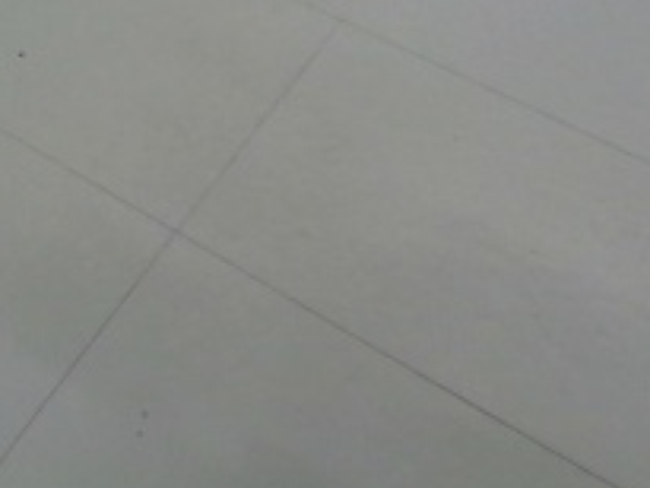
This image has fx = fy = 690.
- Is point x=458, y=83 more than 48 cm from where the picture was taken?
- No.
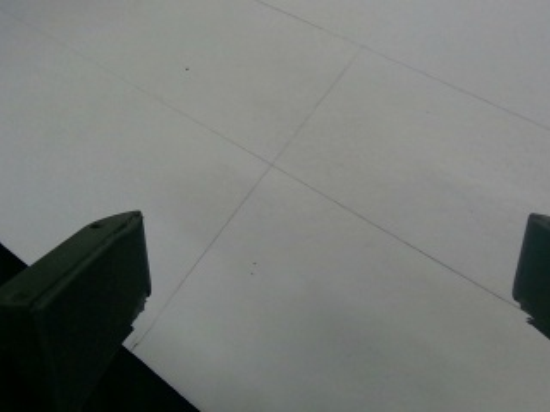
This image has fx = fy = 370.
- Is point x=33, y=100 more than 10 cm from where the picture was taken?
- Yes.
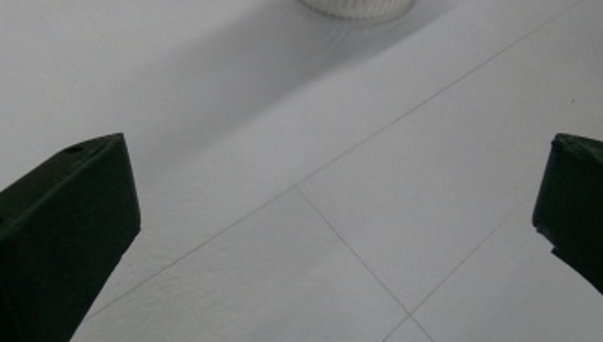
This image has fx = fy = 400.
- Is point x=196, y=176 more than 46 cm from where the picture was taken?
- No.
